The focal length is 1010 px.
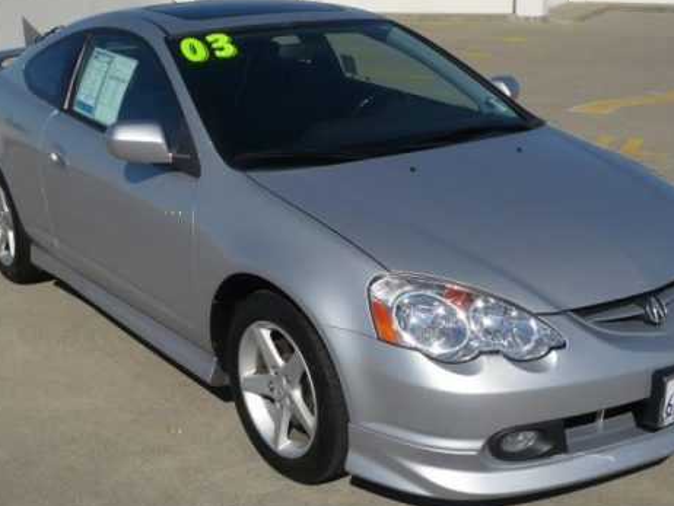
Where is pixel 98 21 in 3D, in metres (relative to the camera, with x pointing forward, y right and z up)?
(4.91, -1.16, 1.12)

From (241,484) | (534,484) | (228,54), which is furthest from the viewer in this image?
(228,54)

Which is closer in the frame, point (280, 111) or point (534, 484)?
point (534, 484)

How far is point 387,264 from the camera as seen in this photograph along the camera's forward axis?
3148mm

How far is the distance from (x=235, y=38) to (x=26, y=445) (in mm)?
1870

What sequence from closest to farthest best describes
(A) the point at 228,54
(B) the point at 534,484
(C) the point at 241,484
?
(B) the point at 534,484, (C) the point at 241,484, (A) the point at 228,54

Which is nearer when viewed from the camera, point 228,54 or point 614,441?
point 614,441

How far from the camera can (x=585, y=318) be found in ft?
10.2

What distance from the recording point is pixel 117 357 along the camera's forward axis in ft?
15.3

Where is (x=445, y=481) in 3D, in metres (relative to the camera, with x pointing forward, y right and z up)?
(3.03, 0.33, -0.69)

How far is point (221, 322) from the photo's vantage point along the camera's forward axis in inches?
148

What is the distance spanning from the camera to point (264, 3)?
479 cm

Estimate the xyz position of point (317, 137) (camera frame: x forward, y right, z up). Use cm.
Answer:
(396, -8, 45)

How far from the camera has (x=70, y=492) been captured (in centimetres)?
353

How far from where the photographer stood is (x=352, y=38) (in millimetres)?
4654

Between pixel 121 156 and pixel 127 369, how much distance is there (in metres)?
1.14

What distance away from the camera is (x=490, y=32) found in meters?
19.7

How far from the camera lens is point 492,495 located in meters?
3.01

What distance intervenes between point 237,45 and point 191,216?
2.96 feet

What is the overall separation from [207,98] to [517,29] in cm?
1709

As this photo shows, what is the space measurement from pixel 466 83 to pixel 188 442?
2.10m

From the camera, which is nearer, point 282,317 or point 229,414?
point 282,317

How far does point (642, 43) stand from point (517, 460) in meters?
15.4
